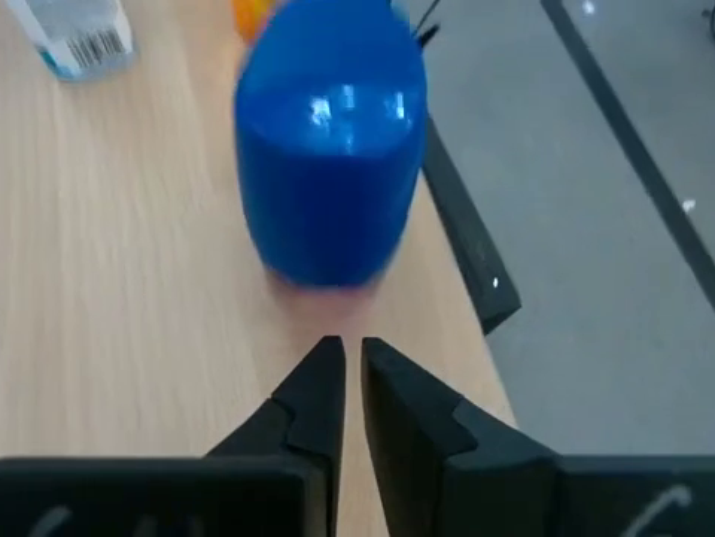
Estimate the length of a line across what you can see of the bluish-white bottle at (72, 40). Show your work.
Physical size ≈ 3.6 cm
Edges: (30, 40), (131, 40)
Apparent size = 131 - 30 = 101 px
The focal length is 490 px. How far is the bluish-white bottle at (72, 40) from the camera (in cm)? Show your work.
Depth = focal length · physical size / apparent size = 490 · 3.6 / 101 = 17.5 cm
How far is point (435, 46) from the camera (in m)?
1.417
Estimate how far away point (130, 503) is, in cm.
3.6
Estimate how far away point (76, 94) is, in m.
0.202
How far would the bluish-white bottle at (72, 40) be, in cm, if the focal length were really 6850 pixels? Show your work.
Depth = focal length · physical size / apparent size = 6850 · 3.6 / 101 = 244.2 cm
